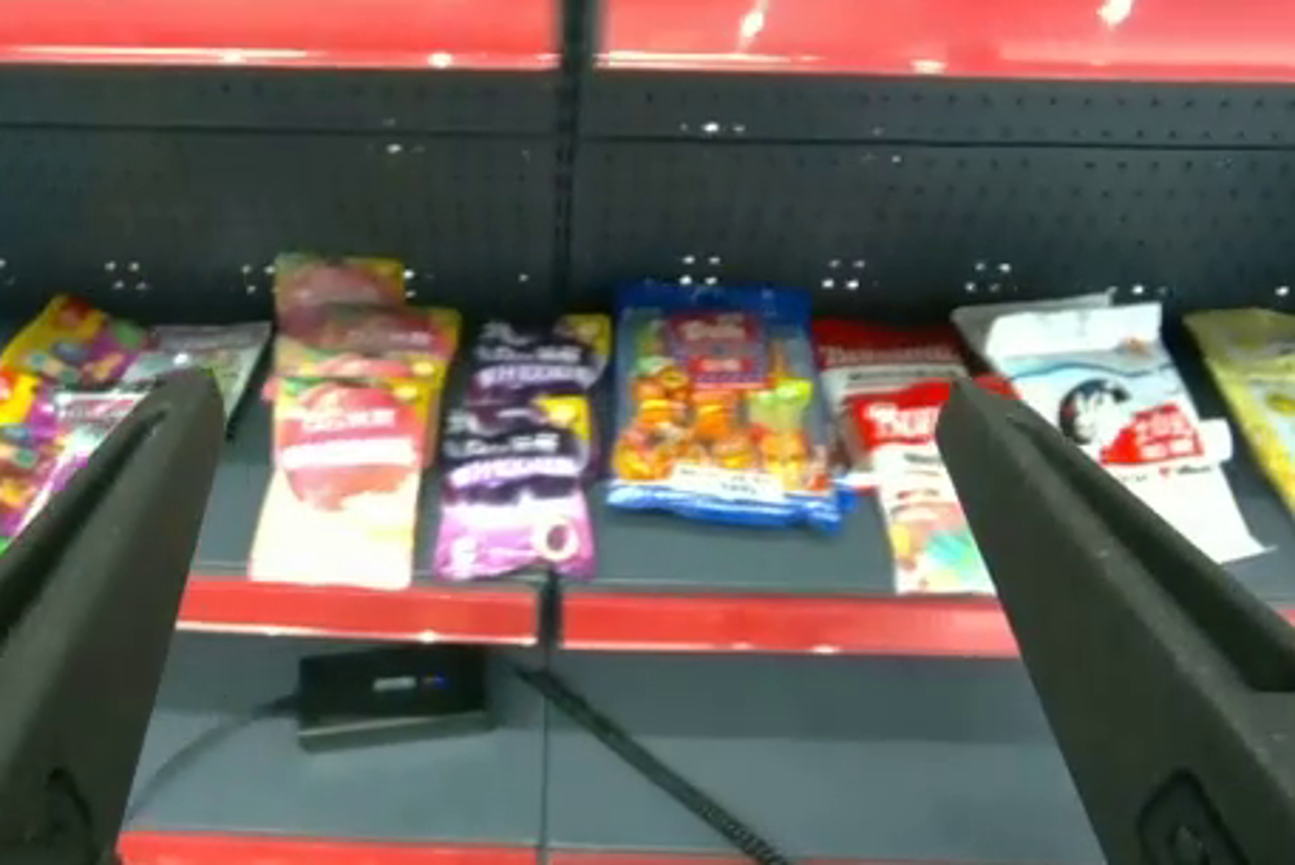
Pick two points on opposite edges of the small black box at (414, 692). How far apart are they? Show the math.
Real size: about 18.9 cm
Edges: (298, 704), (484, 686)
Size in the image = sqrt((484 - 298)^2 + (704 - 686)^2) = 187 px
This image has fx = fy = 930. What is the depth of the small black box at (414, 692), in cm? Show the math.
Distance = focal length * real size / size in the image = 930 * 18.9 / 187 = 94.0 cm
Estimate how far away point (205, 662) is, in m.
1.00
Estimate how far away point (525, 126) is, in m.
0.69
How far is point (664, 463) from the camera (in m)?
0.65
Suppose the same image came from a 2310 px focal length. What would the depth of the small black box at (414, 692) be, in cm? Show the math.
Distance = focal length * real size / size in the image = 2310 * 18.9 / 187 = 233.5 cm
